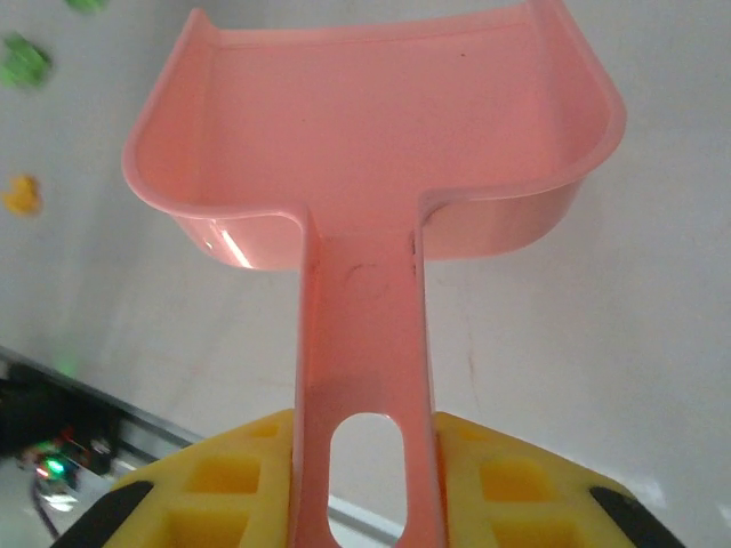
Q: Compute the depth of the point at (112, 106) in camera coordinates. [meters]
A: 0.438 m
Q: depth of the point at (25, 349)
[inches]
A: 20.2 in
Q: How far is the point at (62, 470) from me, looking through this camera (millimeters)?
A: 465 mm
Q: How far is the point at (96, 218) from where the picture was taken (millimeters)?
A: 449 mm
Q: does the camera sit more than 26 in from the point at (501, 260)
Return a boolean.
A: False
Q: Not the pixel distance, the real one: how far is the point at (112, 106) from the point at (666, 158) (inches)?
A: 18.3 in
